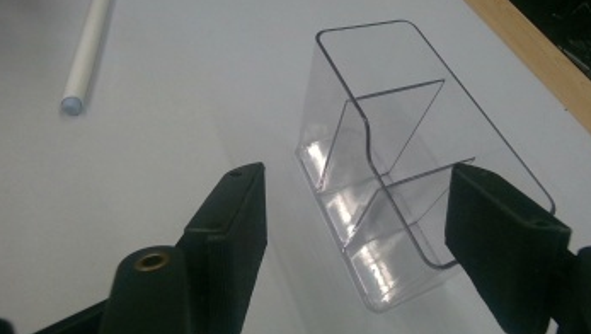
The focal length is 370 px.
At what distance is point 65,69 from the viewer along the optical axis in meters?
0.29

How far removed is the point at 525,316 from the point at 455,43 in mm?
364

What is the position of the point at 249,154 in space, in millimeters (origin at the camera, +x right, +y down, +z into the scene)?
(-33, -9, 268)

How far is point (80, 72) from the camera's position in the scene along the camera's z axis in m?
0.28

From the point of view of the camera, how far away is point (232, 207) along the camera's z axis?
7.8 cm

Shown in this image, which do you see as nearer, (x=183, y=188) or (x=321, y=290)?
(x=321, y=290)

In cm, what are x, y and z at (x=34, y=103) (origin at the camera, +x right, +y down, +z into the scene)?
(-18.2, -4.5, 26.8)

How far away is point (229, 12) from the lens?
351mm

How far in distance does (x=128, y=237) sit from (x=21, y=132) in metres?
0.11

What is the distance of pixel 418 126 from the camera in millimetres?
221

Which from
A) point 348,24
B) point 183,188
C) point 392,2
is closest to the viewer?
point 183,188

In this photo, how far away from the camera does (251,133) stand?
0.28 metres

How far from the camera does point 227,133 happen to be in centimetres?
27.6

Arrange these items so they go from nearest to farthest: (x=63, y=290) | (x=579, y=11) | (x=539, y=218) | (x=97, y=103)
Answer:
(x=539, y=218) → (x=63, y=290) → (x=97, y=103) → (x=579, y=11)

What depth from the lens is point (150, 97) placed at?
11.19 inches

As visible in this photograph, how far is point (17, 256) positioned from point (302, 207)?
0.16m

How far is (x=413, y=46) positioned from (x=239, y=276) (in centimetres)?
18.4

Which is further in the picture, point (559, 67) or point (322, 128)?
point (559, 67)

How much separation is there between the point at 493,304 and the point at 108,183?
232 mm

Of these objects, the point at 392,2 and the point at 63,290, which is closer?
the point at 63,290

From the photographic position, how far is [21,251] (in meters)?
0.21

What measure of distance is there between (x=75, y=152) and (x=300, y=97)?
0.17 m

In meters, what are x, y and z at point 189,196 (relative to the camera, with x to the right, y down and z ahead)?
(-0.068, 0.019, 0.244)
